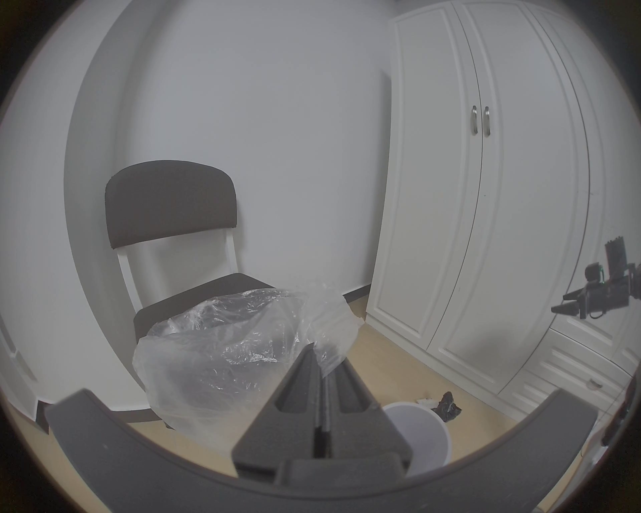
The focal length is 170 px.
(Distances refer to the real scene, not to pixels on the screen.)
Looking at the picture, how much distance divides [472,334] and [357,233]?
2.562 ft

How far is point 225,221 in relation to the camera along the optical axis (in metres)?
0.505

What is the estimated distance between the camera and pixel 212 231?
0.572 m

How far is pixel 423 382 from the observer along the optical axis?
0.595 metres

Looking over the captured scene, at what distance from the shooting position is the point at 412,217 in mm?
666

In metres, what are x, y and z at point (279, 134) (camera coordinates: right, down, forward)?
(-0.161, -0.488, 0.590)

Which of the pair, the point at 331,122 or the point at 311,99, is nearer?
the point at 311,99

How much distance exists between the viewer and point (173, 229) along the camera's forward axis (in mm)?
376

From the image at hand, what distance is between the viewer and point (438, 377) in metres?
0.609

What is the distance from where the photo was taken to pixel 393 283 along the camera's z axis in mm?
794

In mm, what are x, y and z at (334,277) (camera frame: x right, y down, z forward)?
(85, 117, 1031)

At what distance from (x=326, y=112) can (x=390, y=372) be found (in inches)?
48.62

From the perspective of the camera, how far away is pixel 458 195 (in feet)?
1.618

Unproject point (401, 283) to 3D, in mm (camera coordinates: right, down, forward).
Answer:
(380, 122, 755)

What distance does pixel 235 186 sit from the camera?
572mm

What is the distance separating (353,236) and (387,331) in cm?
57.8

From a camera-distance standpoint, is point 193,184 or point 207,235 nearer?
point 193,184

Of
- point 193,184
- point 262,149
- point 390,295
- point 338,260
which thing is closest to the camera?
point 193,184

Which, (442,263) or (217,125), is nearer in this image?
(217,125)

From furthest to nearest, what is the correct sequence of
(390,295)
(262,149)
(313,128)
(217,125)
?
(390,295) > (313,128) > (262,149) > (217,125)

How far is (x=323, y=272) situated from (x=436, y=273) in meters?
0.571

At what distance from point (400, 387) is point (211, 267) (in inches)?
36.49

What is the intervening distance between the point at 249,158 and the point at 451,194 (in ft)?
2.472
